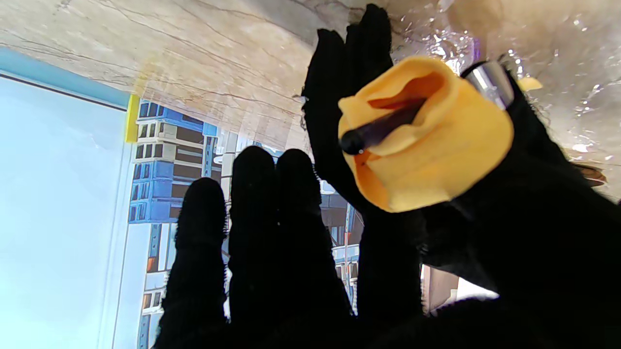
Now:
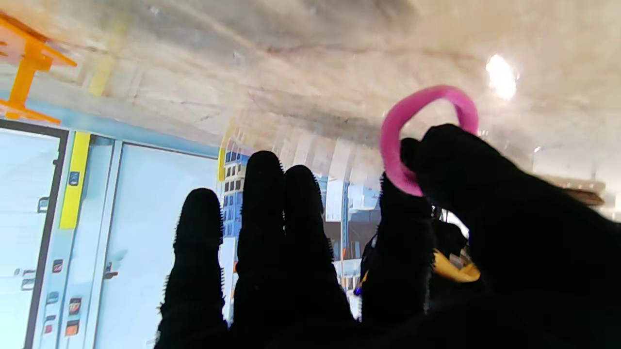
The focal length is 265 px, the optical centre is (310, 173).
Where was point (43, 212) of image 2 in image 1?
out of view
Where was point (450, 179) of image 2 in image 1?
on the gripper
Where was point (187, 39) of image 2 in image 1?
out of view
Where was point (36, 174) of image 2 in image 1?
out of view
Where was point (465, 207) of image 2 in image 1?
on the gripper
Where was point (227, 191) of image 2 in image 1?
[140, 157]
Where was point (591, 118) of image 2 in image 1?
out of view
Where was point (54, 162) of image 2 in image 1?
out of view
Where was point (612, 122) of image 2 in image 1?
out of view
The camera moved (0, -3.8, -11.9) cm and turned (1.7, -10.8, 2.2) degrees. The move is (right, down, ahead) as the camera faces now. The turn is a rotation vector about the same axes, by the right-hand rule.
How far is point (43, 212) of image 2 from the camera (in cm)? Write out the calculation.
Match in image 1: out of view, so can't triangulate
Depth by eye ≈ 35.5 cm
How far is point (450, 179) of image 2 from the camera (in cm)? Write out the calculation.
Match in image 1: it moves with the camera, so can't triangulate
Depth by eye ≈ 7.1 cm
